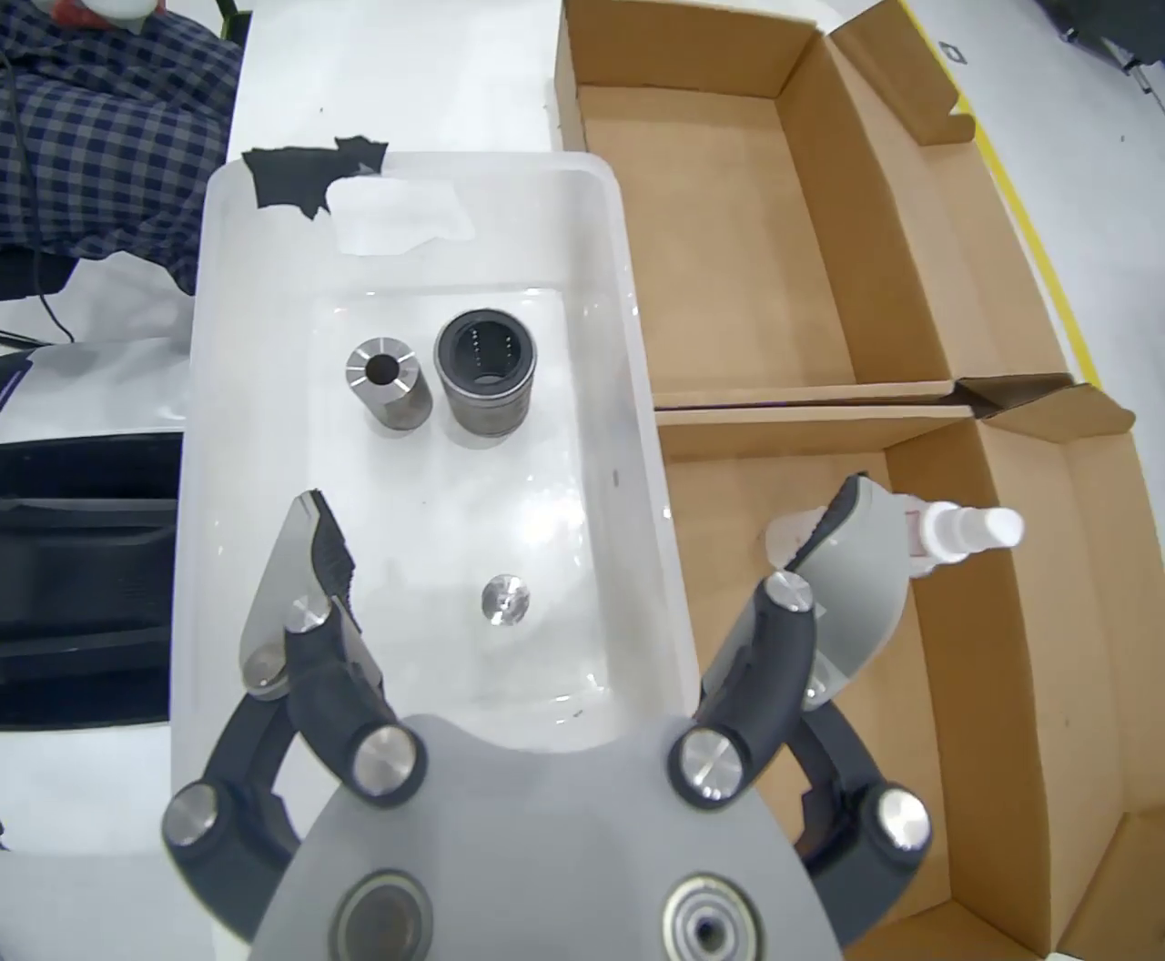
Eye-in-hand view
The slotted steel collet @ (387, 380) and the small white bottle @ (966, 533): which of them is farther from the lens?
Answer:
slotted steel collet
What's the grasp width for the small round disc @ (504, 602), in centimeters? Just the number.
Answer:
2.8
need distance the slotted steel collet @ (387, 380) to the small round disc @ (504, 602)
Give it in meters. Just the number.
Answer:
0.145
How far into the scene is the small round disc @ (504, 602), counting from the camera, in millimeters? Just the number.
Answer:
257
